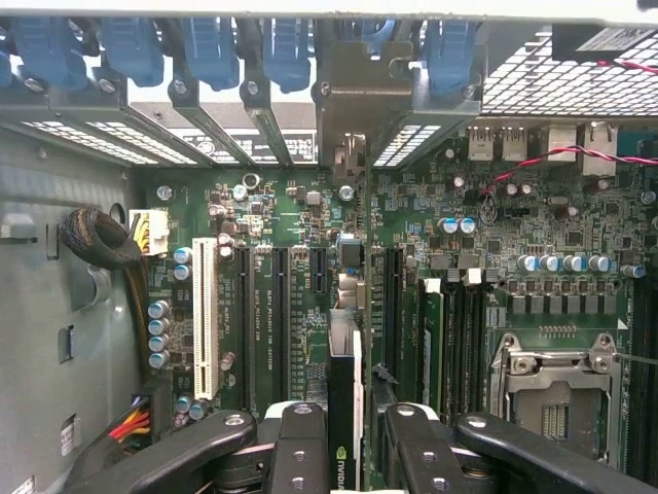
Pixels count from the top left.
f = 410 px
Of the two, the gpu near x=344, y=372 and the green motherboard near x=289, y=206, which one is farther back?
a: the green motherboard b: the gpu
a
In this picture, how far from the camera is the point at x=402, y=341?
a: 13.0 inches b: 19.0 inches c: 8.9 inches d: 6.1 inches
c
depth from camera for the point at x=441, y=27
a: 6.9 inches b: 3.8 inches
b
